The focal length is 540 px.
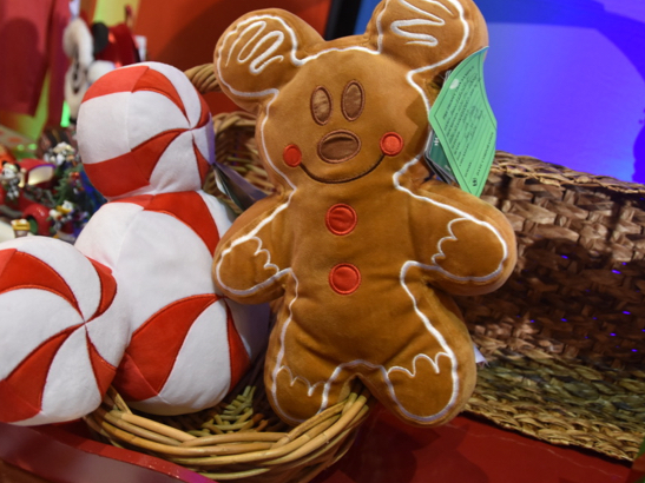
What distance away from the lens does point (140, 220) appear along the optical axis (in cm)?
61

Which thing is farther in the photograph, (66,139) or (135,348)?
(66,139)

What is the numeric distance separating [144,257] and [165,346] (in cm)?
10

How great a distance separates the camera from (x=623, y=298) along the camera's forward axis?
817 millimetres

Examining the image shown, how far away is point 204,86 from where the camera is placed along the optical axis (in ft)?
2.56

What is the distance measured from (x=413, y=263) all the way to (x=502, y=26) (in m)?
0.64

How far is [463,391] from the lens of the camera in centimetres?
57

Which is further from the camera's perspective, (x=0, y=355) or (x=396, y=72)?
(x=396, y=72)

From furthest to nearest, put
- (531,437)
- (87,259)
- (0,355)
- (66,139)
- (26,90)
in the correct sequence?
(26,90) → (66,139) → (531,437) → (87,259) → (0,355)

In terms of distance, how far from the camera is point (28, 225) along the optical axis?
1043 millimetres

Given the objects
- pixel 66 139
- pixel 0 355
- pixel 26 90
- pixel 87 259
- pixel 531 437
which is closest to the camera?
pixel 0 355

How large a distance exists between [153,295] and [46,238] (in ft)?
0.43

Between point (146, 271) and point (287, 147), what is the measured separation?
210mm

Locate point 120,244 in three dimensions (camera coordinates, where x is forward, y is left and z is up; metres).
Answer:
(0.59, 0.23, 0.00)

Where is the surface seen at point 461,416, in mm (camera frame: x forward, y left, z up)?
(845, -212, -268)

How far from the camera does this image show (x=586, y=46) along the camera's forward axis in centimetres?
95

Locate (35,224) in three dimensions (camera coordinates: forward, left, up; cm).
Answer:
(108, 60, 4)

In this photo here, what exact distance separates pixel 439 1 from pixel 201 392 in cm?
50

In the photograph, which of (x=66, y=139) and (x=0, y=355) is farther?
(x=66, y=139)

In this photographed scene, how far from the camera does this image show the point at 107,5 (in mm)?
1506

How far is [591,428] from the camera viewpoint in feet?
2.64

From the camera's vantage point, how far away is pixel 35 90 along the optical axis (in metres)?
1.61

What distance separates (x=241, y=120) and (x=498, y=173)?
0.41 meters
